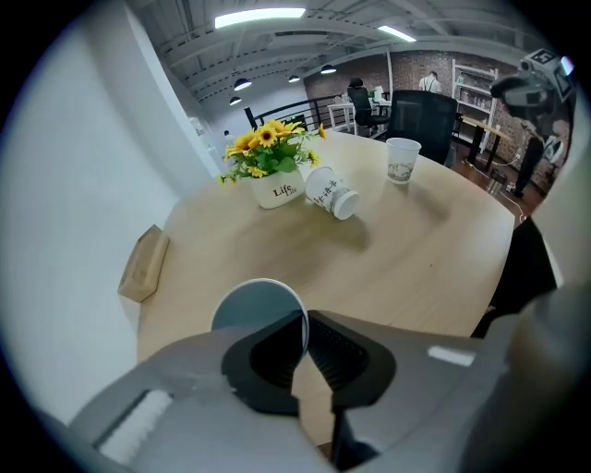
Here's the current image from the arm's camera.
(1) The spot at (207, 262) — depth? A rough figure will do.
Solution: Around 0.25 m.
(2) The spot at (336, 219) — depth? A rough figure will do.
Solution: Around 0.24 m.
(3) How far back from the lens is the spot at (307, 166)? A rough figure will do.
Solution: Around 0.39 m.
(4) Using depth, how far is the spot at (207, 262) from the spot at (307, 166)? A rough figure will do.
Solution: Around 0.37 m.
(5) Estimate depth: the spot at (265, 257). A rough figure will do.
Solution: Around 0.23 m.
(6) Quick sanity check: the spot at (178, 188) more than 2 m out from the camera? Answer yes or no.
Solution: No.
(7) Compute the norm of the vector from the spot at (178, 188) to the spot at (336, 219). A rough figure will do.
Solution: Around 1.16 m.
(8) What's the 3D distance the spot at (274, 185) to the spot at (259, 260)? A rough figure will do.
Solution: Around 0.16 m.
